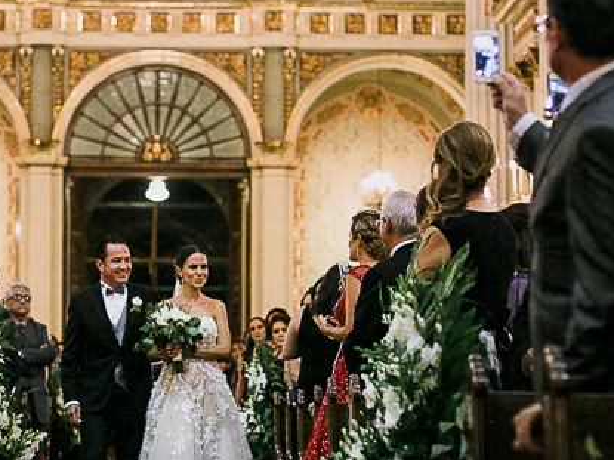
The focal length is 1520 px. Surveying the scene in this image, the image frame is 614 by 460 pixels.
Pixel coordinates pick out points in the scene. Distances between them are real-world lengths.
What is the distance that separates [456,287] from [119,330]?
4.36 metres

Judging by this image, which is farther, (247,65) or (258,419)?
(247,65)

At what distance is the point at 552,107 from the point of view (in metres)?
4.55

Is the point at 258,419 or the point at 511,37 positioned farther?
the point at 511,37

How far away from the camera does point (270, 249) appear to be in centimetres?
1921

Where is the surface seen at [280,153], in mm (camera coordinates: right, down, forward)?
(-339, -968, 19255)

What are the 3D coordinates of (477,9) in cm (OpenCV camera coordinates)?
(179, -233, 1636)

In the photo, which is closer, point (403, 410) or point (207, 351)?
point (403, 410)

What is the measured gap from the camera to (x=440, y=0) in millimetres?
19561

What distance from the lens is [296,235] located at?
19.6 meters

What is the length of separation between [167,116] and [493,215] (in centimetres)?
1482

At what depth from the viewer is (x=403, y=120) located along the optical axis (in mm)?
20619

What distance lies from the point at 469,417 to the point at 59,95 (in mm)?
15783

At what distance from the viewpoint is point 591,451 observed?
298cm

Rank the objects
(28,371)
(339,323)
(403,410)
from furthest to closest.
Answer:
(28,371), (339,323), (403,410)

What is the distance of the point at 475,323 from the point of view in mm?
4799

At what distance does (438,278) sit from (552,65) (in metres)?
1.16

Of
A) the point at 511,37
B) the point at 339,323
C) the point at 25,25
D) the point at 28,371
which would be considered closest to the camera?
the point at 339,323

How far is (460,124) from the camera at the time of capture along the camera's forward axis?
4.96 meters

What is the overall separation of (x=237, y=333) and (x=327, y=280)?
12103 mm

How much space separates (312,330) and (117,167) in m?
11.4

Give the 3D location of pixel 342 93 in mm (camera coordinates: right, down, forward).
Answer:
(463, -1798, 20297)

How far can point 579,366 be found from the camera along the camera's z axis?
3185 mm
